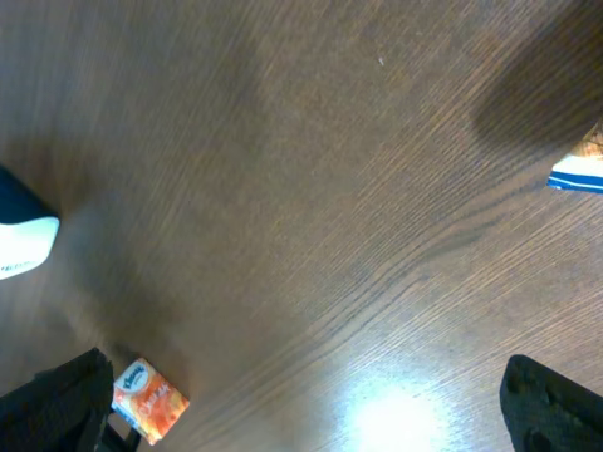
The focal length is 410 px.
What would a ruler say the small orange box is, lengthwise? Give it in cm. Digits only. Answer: 7.5
What's the camera depth reading for the small orange box? Give it in cm. Digits only. Answer: 43.1
